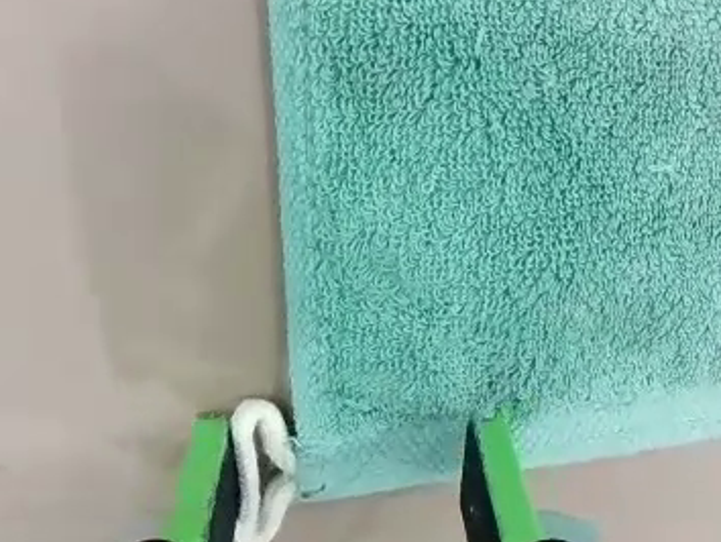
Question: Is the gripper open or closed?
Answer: The gripper is open, with a wide gap between its fingers.

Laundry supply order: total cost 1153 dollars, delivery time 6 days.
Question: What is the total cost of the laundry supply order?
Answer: 1153 dollars

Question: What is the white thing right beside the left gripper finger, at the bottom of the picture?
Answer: A loop of white cord

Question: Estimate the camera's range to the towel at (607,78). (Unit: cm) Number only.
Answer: 13.5

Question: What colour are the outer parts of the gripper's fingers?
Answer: Bright green

